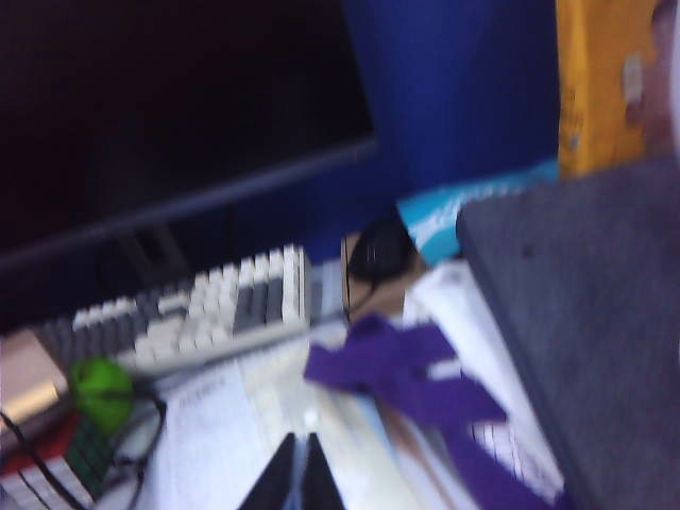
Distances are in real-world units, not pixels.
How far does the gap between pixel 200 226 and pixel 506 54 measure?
1.401 ft

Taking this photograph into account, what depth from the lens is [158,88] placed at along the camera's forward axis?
0.44 metres

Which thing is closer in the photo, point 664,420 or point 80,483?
point 664,420

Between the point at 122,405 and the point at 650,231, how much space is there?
1.617 ft

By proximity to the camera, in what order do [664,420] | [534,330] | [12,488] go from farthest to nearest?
[12,488], [534,330], [664,420]

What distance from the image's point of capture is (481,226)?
16.61 inches

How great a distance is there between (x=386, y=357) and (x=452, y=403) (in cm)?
5.7

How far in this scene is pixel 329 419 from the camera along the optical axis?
404mm

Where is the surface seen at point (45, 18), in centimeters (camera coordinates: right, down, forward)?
(-25.5, -19.9, 40.8)

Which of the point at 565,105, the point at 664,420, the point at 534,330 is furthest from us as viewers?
the point at 565,105

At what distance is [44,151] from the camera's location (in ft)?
1.51

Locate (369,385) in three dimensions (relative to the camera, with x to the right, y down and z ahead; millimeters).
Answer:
(18, 101, 369)

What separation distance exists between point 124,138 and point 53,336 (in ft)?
1.02

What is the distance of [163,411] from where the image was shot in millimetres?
489

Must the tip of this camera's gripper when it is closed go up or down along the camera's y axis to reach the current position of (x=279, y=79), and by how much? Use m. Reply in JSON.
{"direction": "up", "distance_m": 0.197}

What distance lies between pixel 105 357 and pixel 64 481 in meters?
0.13

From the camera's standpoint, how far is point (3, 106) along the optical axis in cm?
43.9

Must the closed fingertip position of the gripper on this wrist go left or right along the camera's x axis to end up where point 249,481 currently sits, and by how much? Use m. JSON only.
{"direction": "left", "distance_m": 0.066}

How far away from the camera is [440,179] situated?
62.3 cm

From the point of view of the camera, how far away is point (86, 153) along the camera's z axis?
464 mm

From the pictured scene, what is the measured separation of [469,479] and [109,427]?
347 mm

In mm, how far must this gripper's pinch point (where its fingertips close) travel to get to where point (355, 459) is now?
292

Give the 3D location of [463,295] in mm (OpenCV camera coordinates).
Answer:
(97, 35, 397)

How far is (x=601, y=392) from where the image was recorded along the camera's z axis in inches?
11.25

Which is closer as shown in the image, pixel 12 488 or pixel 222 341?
pixel 12 488

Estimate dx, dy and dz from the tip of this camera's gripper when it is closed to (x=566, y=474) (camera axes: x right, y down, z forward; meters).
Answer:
(0.131, 0.085, 0.172)

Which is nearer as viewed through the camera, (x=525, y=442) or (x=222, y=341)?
(x=525, y=442)
